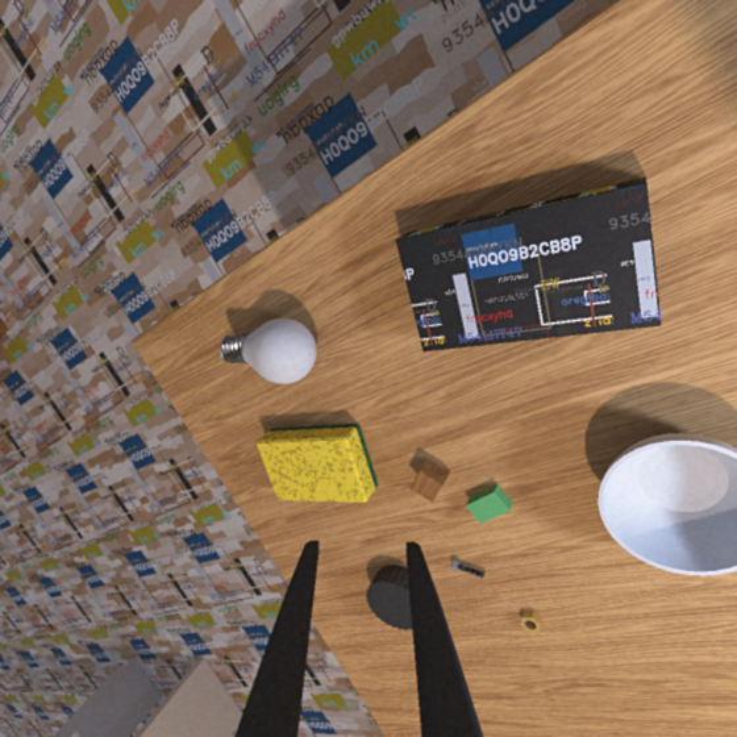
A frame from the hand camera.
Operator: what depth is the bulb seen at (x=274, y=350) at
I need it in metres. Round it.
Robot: 0.43m
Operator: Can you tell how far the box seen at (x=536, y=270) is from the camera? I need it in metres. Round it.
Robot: 0.34m
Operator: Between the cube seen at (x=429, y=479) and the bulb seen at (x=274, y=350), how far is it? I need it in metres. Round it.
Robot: 0.17m
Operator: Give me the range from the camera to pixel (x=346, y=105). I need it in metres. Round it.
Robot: 1.01m
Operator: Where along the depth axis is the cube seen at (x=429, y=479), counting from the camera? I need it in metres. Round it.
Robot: 0.45m
